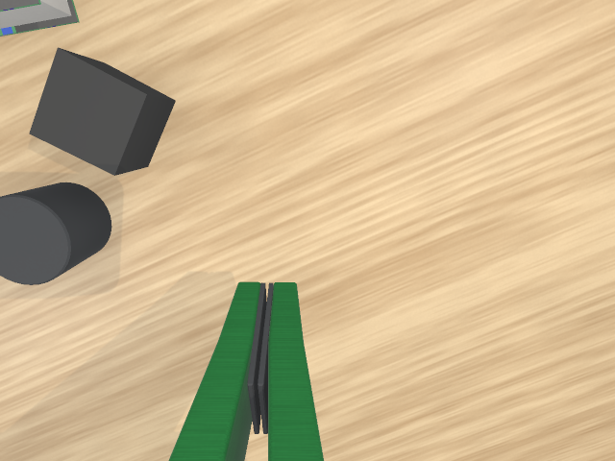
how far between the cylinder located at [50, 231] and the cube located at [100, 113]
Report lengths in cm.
4.1
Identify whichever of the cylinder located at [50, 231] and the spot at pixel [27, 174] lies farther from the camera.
spot at pixel [27, 174]
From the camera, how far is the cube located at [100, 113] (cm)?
11.1
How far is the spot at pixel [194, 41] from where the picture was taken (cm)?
13.1
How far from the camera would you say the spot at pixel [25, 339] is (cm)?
16.0
